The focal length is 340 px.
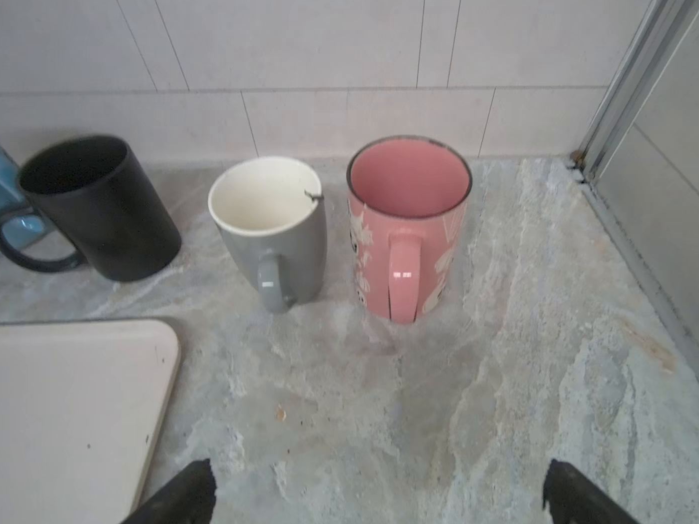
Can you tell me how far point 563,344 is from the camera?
273 millimetres

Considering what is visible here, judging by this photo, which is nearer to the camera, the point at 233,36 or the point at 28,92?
the point at 233,36

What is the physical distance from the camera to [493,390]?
0.829 ft

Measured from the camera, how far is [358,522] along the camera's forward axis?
206 mm

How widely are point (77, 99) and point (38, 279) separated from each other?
8.55 inches

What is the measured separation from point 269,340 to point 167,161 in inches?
13.16

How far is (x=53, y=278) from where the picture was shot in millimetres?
357

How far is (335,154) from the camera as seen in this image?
49.0cm

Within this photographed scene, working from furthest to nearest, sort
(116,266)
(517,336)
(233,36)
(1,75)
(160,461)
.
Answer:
(1,75), (233,36), (116,266), (517,336), (160,461)

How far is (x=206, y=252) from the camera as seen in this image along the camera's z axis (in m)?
0.367

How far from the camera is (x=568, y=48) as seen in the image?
0.387 m

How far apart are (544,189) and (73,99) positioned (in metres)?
0.575

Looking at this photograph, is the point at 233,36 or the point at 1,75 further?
the point at 1,75

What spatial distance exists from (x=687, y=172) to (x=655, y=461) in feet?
0.930

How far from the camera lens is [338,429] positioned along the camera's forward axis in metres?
0.243

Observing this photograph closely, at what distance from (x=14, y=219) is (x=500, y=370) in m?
0.410

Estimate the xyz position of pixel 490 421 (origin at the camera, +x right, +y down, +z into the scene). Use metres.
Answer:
(0.107, 0.113, 0.238)

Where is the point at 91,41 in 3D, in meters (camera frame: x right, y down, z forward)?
(-0.273, -0.219, 0.407)

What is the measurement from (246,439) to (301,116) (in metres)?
0.362

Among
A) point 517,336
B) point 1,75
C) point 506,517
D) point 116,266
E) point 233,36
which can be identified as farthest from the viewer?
point 1,75

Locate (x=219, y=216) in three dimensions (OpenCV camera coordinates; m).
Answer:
(-0.091, -0.029, 0.252)

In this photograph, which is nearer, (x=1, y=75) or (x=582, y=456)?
(x=582, y=456)

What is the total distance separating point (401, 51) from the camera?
0.400 meters
